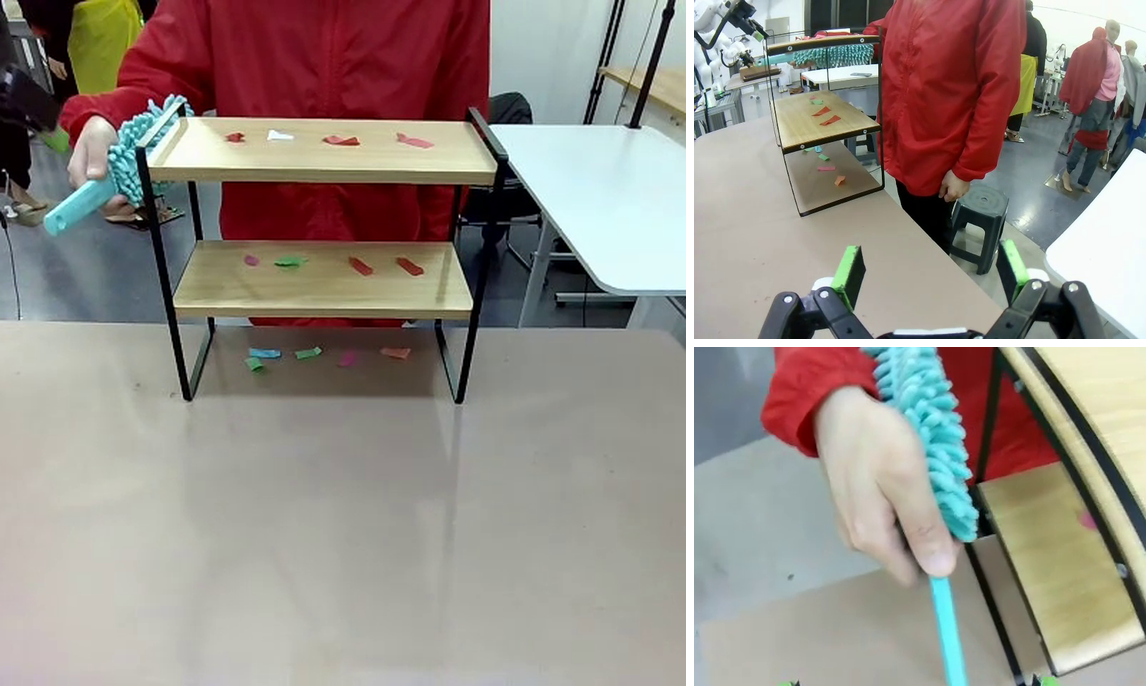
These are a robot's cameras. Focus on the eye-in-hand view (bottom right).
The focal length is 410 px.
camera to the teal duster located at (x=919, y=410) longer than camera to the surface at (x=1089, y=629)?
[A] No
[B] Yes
[A] No
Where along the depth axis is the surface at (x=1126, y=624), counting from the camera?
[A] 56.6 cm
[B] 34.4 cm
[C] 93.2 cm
[B] 34.4 cm
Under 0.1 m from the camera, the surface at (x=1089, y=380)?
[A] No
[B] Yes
[A] No
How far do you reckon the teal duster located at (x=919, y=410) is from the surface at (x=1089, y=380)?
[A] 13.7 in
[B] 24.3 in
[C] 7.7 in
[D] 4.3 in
[D] 4.3 in
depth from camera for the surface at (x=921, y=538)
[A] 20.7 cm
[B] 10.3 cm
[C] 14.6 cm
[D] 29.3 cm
[A] 20.7 cm
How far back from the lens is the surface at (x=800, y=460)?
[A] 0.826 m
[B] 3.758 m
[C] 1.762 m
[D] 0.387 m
[C] 1.762 m
